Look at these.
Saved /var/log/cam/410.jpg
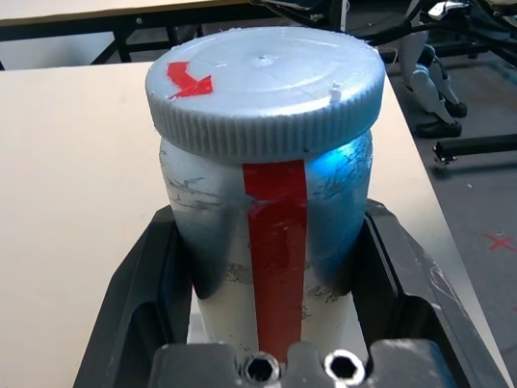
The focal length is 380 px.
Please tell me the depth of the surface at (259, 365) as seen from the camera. 6.5 cm
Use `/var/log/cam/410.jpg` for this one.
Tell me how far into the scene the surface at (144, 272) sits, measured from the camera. 8.7 cm
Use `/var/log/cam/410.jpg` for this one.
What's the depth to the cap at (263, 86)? 7.8 cm
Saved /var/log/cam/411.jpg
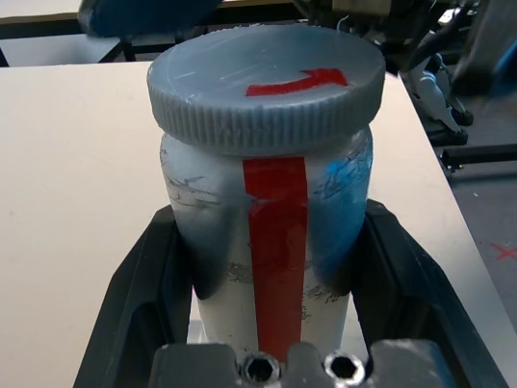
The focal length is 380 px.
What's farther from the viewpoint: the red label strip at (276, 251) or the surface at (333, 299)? the surface at (333, 299)
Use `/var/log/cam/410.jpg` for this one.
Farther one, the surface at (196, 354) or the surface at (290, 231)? the surface at (290, 231)
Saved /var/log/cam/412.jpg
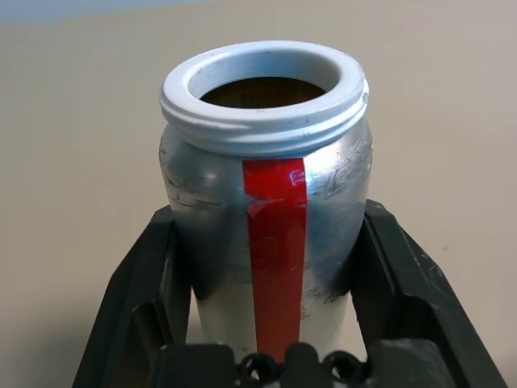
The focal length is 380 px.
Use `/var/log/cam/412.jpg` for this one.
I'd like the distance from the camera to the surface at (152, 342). 8.1 cm
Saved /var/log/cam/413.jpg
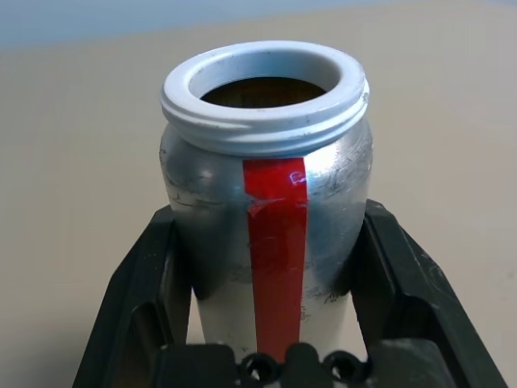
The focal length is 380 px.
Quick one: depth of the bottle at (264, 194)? 7.8 cm
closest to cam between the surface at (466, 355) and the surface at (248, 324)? the surface at (466, 355)
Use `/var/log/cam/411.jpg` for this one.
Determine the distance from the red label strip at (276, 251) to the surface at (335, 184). 2.3 cm
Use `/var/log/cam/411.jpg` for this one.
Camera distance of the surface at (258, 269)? 10.2 cm
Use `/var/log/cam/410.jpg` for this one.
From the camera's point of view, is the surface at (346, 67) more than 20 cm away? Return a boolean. false
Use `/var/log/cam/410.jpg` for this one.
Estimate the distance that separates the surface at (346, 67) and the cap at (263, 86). 1.9 cm
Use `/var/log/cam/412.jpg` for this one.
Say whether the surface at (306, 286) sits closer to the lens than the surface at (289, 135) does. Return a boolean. false
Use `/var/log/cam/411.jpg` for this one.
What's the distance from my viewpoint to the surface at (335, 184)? 9.2 cm
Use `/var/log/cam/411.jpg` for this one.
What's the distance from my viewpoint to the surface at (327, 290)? 11.3 cm
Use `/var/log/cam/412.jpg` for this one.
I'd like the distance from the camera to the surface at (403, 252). 8.9 cm
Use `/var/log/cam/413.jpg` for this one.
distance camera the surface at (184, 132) 8.0 cm
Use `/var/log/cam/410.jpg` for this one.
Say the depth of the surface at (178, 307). 9.5 cm
